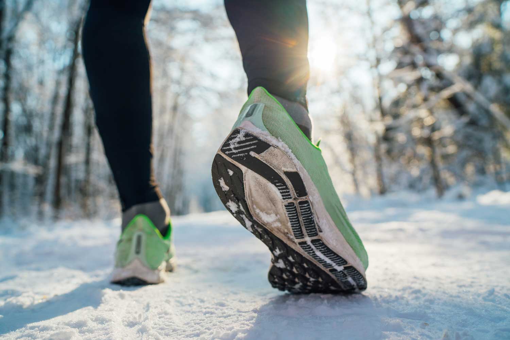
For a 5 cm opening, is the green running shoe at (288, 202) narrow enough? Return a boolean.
false

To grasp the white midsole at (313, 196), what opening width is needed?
8.7 cm

